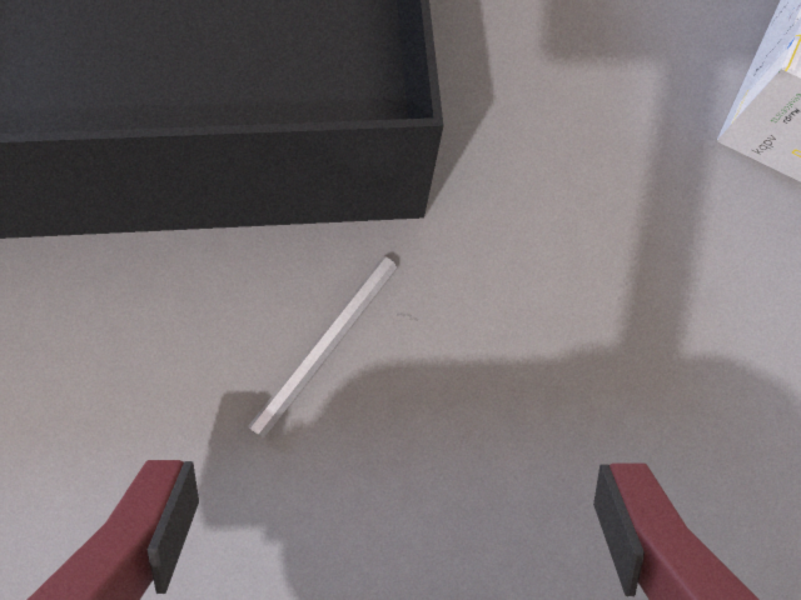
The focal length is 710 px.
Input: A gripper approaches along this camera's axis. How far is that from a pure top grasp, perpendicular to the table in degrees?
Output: 19
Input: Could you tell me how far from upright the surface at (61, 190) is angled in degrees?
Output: 0
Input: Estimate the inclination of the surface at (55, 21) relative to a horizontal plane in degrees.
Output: 0
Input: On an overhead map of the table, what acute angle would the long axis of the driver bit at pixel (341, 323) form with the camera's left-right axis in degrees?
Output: 54
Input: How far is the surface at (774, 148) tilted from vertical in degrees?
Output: 0
